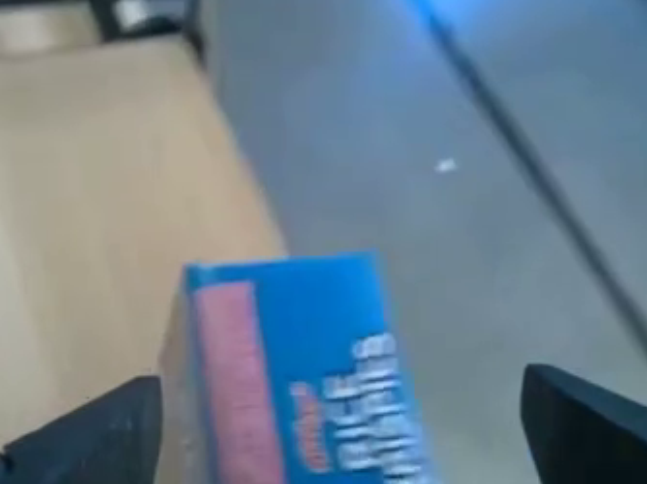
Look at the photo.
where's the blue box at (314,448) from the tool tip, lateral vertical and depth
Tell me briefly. 0.5 centimetres to the left, 1.2 centimetres down and 0.0 centimetres back to get there.
